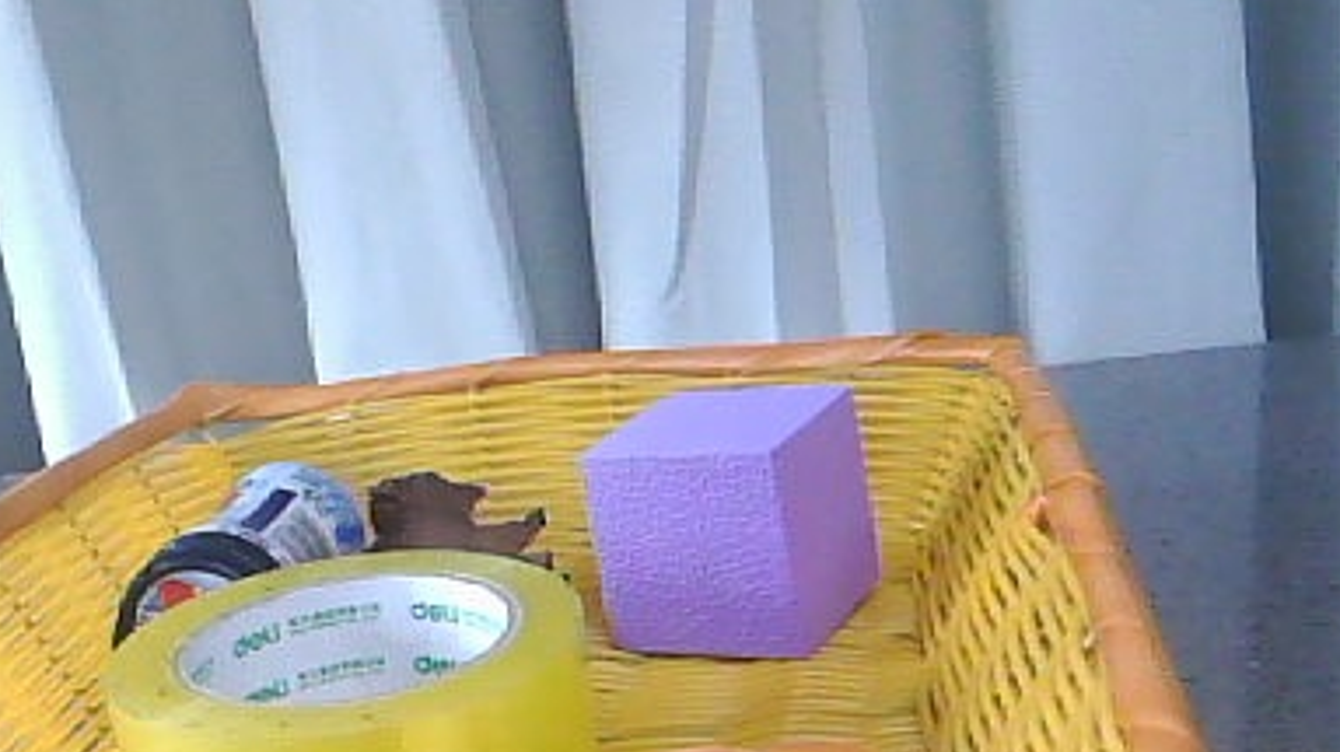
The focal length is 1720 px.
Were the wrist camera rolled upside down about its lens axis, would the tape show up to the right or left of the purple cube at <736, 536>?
right

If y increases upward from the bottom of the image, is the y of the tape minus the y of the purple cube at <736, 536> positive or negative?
negative

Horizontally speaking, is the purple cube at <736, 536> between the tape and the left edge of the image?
no

